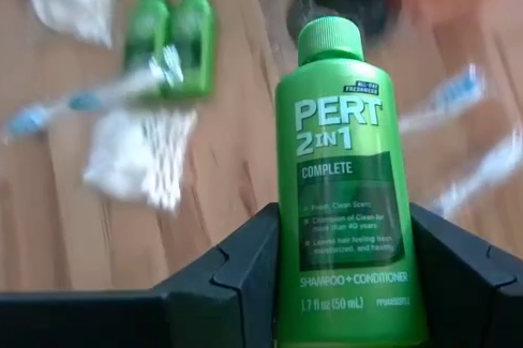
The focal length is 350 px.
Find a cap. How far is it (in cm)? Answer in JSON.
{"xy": [329, 39], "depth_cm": 10.8}
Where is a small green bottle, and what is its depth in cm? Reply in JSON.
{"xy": [150, 17], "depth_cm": 28.6}
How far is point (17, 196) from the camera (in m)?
0.306
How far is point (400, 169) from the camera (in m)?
0.094
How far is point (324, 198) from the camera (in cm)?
8.6
